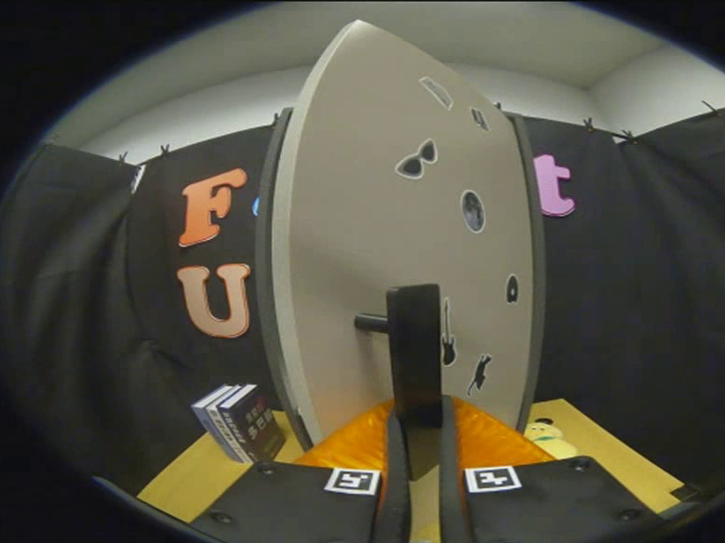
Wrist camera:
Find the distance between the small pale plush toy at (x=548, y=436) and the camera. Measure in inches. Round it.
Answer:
The depth is 22 inches.
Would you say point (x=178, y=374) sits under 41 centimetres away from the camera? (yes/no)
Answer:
no
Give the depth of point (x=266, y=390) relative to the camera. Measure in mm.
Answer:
Its depth is about 963 millimetres.
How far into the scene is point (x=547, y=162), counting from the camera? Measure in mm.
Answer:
About 844 millimetres from the camera.
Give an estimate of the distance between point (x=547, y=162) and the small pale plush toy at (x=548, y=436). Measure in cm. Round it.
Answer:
Around 99 centimetres.
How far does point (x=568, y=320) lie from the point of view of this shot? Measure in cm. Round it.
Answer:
It's roughly 83 centimetres from the lens.
